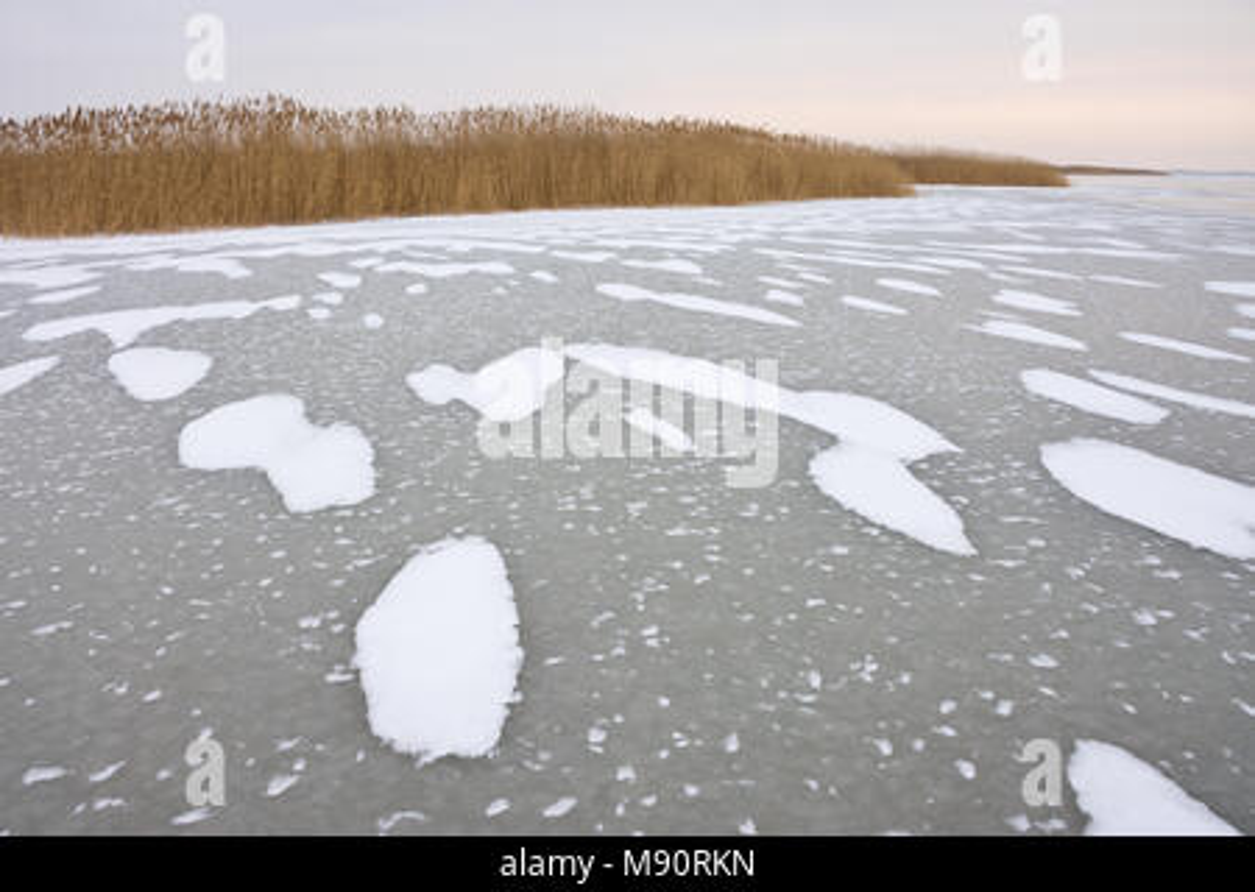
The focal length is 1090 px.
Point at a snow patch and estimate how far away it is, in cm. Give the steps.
Location: (442, 653)
Edge pixels: (425, 762), (461, 539)
Span in the image = √((461 - 425)² + (762 - 539)²) = 226 px
Physical span ≈ 64.0 cm
Distance = focal length · physical span / span in the image = 1090 · 64.0 / 226 = 308.7 cm
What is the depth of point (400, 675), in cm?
300.8
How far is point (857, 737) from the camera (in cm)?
281.8
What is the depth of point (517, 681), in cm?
298.7
